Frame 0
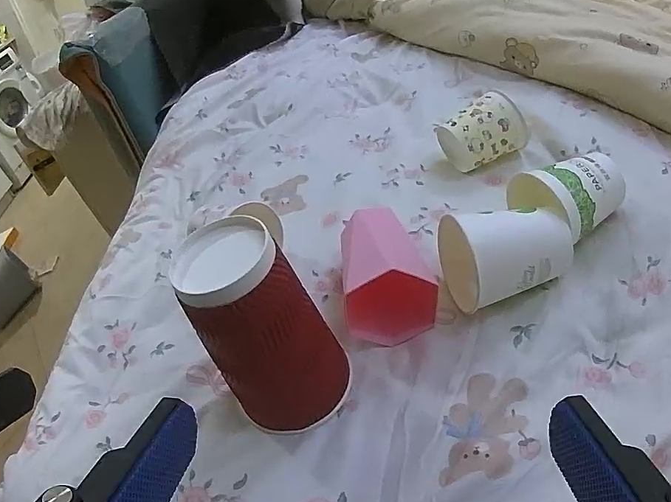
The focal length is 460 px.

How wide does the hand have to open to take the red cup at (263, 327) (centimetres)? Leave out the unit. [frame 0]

6.7

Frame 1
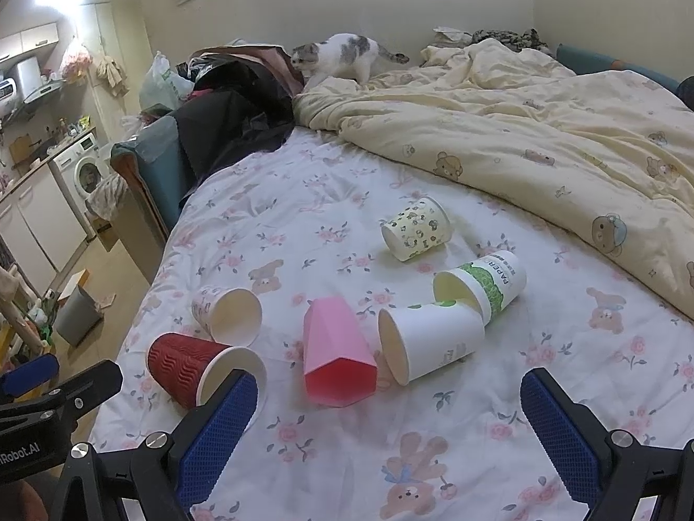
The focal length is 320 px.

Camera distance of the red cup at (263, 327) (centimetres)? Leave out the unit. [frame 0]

23.4

